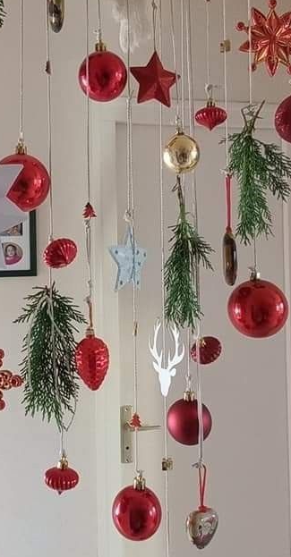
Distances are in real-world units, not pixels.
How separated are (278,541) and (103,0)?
1.71 m

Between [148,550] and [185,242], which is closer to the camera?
[185,242]

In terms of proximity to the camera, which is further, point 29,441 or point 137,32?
point 29,441

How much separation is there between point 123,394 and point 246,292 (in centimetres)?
119

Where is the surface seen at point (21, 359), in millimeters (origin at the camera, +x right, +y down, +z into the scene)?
(-349, 226, 1729)

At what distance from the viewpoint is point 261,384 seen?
6.47 feet

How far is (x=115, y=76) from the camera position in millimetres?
630

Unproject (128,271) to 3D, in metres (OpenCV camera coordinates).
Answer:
(-0.02, -0.01, 0.78)

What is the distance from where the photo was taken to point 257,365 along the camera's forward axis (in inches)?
77.4

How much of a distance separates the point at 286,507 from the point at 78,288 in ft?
3.15

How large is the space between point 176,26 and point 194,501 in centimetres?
140

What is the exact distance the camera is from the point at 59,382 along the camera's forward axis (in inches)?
24.2

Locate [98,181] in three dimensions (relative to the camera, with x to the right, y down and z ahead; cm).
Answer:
(-14, -28, 178)

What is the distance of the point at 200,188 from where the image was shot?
188 centimetres

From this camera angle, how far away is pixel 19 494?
1746 mm

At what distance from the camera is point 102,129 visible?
5.79ft

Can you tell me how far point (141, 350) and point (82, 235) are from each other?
38cm

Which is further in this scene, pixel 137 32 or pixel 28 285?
pixel 28 285

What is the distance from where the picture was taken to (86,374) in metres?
0.63

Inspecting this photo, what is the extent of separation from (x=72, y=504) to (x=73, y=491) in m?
0.04

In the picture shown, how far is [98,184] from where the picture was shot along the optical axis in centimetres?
178
